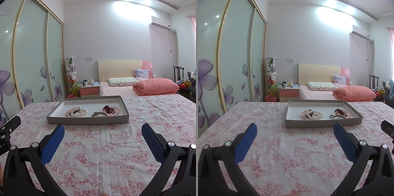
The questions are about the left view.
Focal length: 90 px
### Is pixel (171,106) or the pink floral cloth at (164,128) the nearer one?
Closer: the pink floral cloth at (164,128)

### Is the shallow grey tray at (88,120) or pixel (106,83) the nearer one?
Closer: the shallow grey tray at (88,120)

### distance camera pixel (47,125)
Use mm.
The camera is 334 millimetres from pixel (47,125).

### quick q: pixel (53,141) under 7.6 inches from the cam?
Yes.

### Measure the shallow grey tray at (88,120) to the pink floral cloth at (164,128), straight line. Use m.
About 0.272 metres apart.

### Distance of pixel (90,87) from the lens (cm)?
Its depth is about 208.8 centimetres.

